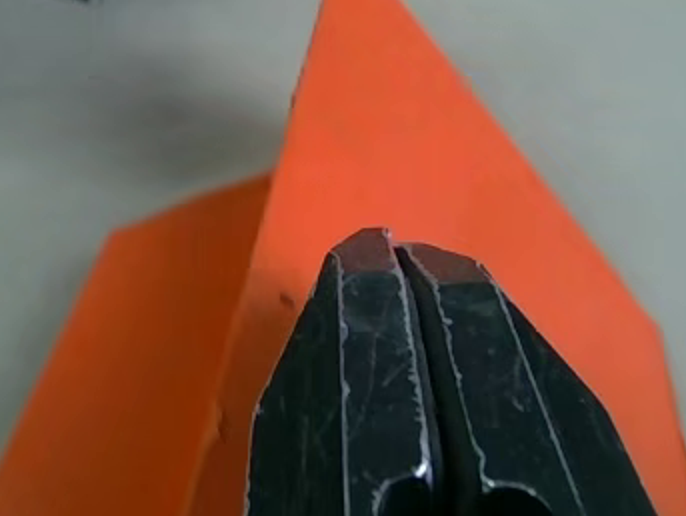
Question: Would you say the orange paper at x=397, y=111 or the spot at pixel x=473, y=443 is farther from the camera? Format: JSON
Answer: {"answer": "orange paper at x=397, y=111"}

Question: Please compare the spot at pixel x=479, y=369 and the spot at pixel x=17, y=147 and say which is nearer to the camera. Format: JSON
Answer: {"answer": "spot at pixel x=479, y=369"}

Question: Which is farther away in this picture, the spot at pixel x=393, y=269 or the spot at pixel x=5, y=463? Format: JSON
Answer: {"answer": "spot at pixel x=5, y=463"}

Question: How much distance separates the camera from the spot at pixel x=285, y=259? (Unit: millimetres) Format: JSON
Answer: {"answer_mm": 105}

